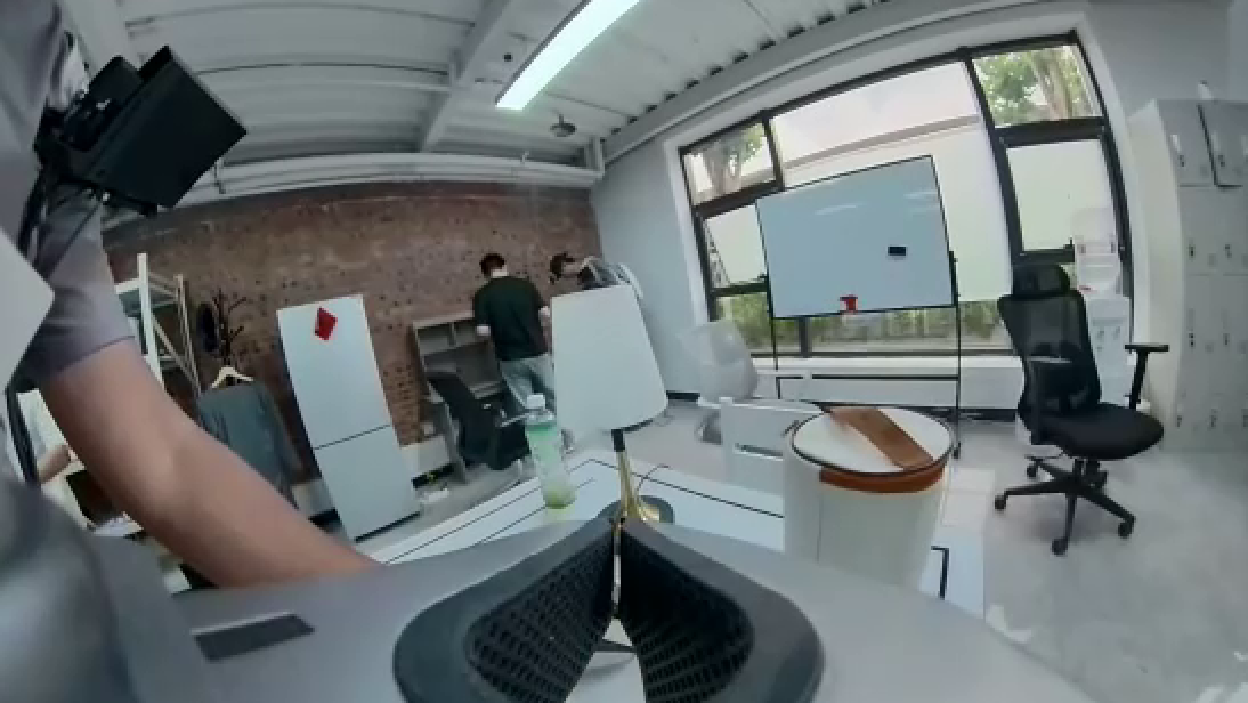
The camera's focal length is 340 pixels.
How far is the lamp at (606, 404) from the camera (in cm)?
44.5
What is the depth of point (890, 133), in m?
1.918
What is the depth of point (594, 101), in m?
2.542
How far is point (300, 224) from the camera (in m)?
1.953
